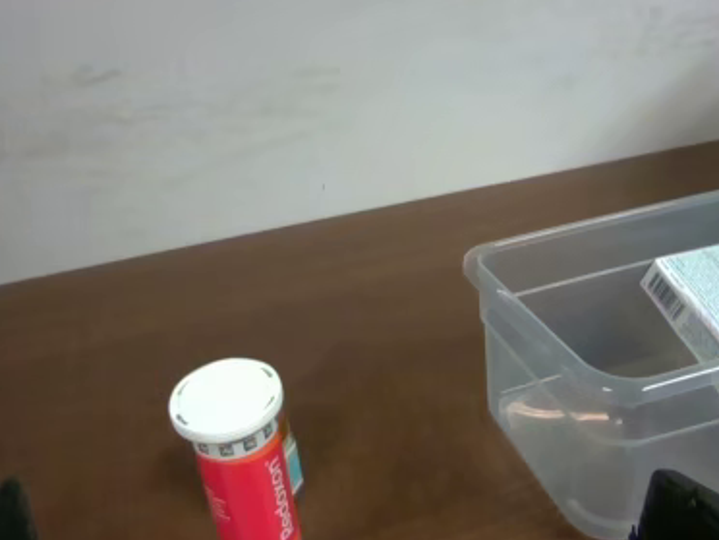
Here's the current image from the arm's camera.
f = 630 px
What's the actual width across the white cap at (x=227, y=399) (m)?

Approx. 0.032 metres.

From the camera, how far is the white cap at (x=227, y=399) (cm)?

Approx. 18.3 centimetres.

